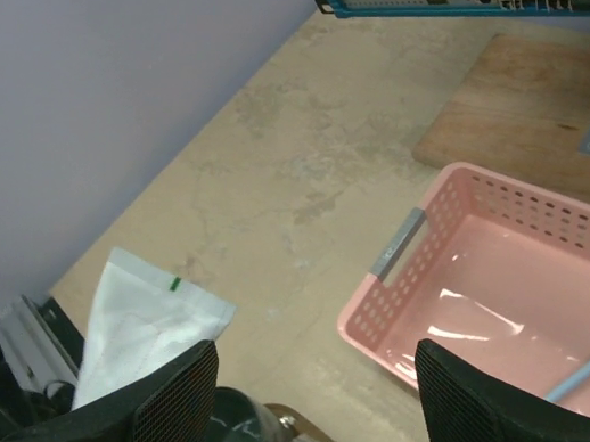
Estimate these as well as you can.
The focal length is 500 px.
camera to the basket seen at (402, 305) distance pls
Measure in inches.
=> 20.0
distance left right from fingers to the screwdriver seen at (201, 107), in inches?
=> not in frame
